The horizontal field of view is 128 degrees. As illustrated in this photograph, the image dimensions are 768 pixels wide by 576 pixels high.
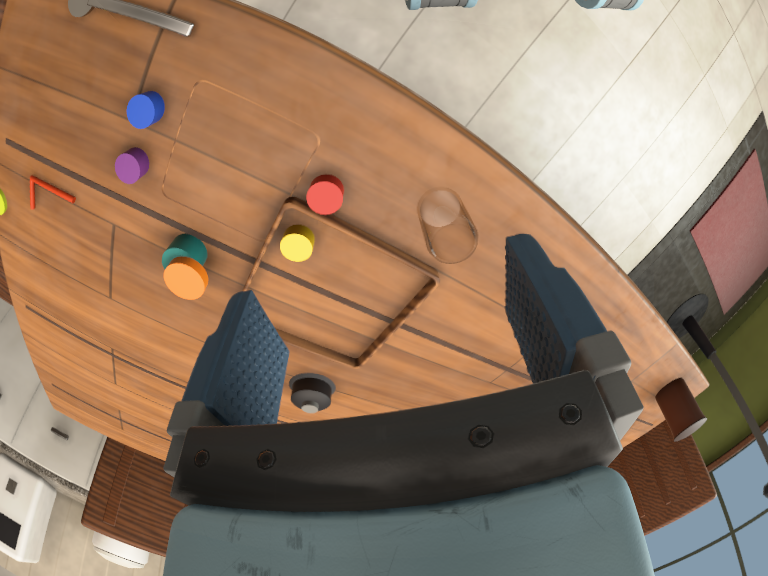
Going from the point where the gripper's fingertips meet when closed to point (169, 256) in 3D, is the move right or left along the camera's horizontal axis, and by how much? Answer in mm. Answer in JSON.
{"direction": "left", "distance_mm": 220}

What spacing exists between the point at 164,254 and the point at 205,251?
4.6 cm

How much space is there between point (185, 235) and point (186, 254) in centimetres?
2.7

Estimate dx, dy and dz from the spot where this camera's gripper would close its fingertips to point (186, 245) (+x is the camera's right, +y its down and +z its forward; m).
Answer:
(-0.200, -0.048, 0.177)

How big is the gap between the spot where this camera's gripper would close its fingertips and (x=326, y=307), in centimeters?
27.4

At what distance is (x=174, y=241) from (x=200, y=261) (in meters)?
0.036

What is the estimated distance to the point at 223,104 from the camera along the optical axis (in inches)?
9.55

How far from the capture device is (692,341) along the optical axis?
189.8 centimetres

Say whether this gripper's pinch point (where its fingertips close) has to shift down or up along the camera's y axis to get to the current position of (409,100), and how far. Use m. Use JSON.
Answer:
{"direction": "up", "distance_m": 0.159}

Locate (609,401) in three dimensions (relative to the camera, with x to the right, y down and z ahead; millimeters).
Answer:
(49, 25, 61)

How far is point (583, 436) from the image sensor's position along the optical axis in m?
0.051

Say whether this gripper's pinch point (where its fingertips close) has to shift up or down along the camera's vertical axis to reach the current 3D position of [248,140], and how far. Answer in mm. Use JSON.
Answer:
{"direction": "up", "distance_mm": 134}

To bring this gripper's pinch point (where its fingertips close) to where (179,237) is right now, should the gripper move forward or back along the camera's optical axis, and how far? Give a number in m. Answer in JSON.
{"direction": "forward", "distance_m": 0.183}

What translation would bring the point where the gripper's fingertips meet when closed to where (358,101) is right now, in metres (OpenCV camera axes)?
(-0.021, -0.157, 0.121)

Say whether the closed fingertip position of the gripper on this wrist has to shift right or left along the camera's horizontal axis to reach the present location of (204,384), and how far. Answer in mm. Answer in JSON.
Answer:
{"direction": "left", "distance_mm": 54}

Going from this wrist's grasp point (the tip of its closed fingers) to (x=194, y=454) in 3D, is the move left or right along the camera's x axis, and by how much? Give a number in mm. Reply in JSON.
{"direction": "left", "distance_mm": 44}

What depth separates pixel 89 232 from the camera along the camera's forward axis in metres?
0.305

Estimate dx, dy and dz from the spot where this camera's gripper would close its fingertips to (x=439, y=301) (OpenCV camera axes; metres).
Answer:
(0.065, 0.011, 0.266)

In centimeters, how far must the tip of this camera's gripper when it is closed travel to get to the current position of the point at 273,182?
21.7

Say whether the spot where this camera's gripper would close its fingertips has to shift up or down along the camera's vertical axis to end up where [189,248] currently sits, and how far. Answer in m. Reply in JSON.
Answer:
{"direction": "up", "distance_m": 0.045}
